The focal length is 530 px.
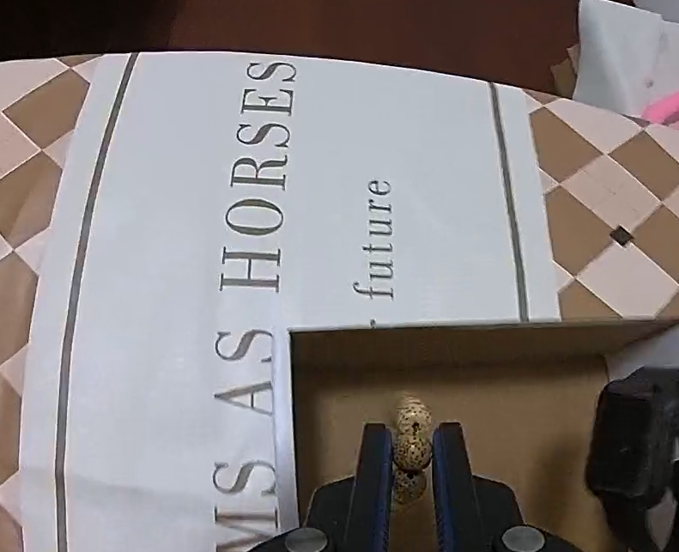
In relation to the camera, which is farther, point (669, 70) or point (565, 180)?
point (669, 70)

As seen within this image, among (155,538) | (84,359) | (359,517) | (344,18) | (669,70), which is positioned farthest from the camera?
(344,18)

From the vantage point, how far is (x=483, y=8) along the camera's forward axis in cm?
99.3

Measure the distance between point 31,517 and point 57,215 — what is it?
0.489 feet

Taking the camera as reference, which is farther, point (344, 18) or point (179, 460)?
point (344, 18)

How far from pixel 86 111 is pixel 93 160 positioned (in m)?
0.036

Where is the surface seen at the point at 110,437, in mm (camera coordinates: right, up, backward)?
(-105, -71, -215)

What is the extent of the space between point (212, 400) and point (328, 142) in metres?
0.148

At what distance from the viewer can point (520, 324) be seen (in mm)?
184

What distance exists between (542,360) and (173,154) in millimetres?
219

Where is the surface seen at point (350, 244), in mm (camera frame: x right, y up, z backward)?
(5, 16, -263)

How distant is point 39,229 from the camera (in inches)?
9.59

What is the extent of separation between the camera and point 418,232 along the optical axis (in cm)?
27.0

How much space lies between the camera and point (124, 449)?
214mm

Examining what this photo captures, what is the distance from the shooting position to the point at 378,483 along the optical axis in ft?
0.308

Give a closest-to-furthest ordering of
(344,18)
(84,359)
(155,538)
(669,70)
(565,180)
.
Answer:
(155,538)
(84,359)
(565,180)
(669,70)
(344,18)

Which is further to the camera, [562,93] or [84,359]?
[562,93]

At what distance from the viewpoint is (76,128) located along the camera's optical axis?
26.6 cm

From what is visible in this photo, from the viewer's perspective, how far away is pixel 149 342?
0.763 feet

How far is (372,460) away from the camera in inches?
4.09

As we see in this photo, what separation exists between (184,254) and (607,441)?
7.89 inches

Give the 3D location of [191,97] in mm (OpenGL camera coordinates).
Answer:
(-86, 101, -281)

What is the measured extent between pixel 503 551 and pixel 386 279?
19.3 centimetres
